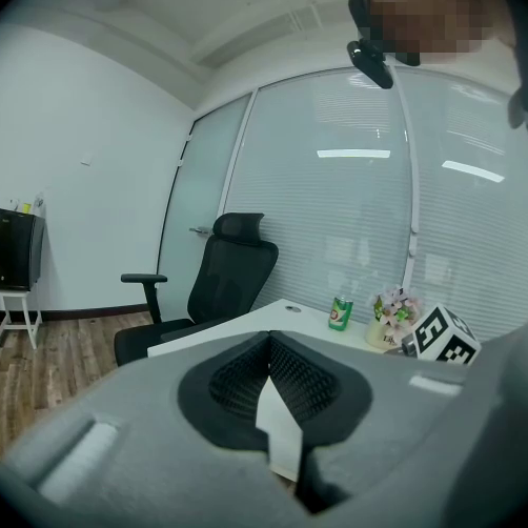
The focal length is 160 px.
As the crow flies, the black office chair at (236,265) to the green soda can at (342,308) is 0.53 meters.
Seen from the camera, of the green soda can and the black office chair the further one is the black office chair.
